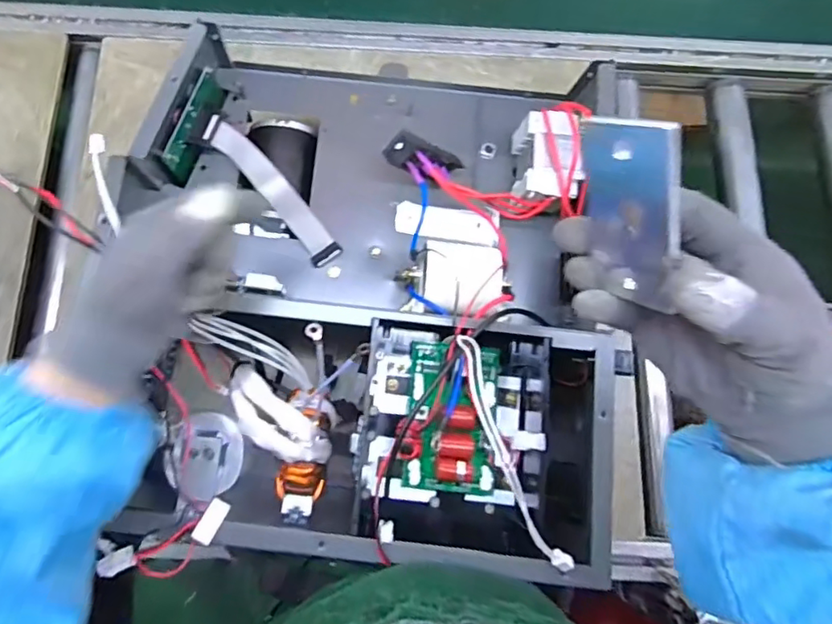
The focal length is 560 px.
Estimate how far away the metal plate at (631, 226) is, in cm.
25.3
